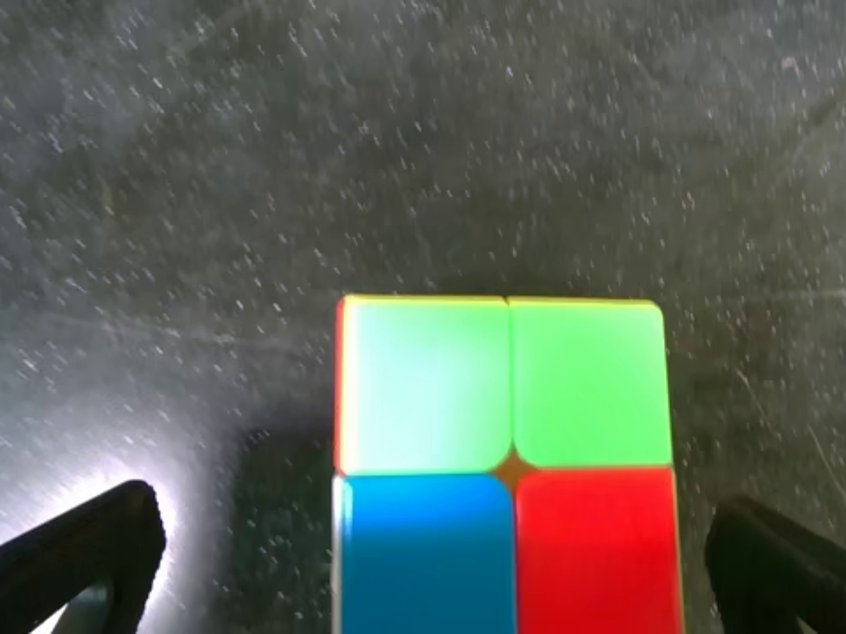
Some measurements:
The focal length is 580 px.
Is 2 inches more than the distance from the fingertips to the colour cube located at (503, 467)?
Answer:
Yes.
